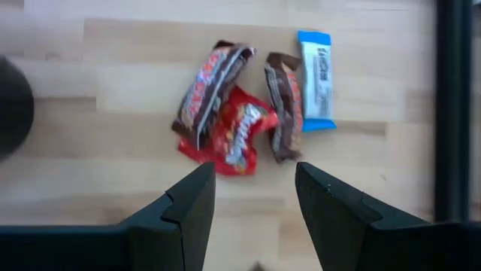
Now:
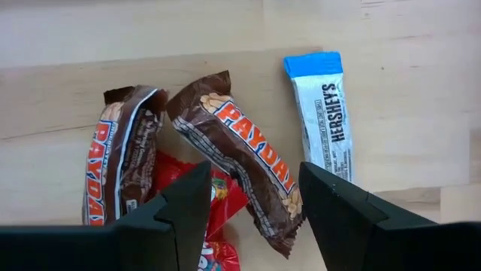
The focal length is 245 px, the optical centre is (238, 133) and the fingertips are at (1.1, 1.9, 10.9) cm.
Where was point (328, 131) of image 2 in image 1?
[319, 74]
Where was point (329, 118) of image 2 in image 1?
[320, 66]
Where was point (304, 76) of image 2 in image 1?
[308, 41]
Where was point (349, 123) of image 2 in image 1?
[331, 73]
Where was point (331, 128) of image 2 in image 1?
[321, 72]
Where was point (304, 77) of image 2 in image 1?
[308, 42]
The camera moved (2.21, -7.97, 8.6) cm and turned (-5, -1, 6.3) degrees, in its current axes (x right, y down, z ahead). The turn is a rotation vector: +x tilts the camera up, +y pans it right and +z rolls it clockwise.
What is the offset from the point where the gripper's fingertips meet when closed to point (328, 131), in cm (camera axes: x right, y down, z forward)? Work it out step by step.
Match in image 1: (319, 74)
Lens distortion: small
Without the rotation = (319, 74) rotated by (5, 1, -6.3) degrees = (318, 41)
Shift in y = 41 - 131 = -90 px
Pixels from centre = 41 - 133 = -92 px
Depth = (focal length * move down - pixels from centre * move ahead) / shift = (245 * (-7.97) - (-92) * 8.6) / (-90) = (-1952.65 - (-791.2)) / (-90) = -1161.45 / (-90) = 12.9 cm
Right of the camera = (x - centre x) * depth / focal length = (328 - 238) * 12.9 / 245 = 4.7 cm
Down from the camera = (y - centre y) * depth / focal length = (131 - 133) * 12.9 / 245 = -0.1 cm
Offset = (right, down, depth) - fingertips = (4.7, -0.1, 12.9) - (1.1, 1.9, 10.9) = (3.6, -2.0, 2.0) cm
Between the fingers? no
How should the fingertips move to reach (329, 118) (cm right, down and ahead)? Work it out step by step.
Match in image 1: (320, 66)
Lens distortion: small
Without the rotation = (320, 66) rotated by (5, 1, -6.3) degrees = (318, 33)
Shift in y = 33 - 118 = -85 px
Pixels from centre = 33 - 133 = -100 px
Depth = (focal length * move down - pixels from centre * move ahead) / shift = (245 * (-7.97) - (-100) * 8.6) / (-85) = (-1952.65 - (-860)) / (-85) = -1092.65 / (-85) = 12.9 cm
Right of the camera = (x - centre x) * depth / focal length = (329 - 238) * 12.9 / 245 = 4.8 cm
Down from the camera = (y - centre y) * depth / focal length = (118 - 133) * 12.9 / 245 = -0.8 cm
Offset = (right, down, depth) - fingertips = (4.8, -0.8, 12.9) - (1.1, 1.9, 10.9) = (3.7, -2.7, 2.0) cm
Between the fingers? no
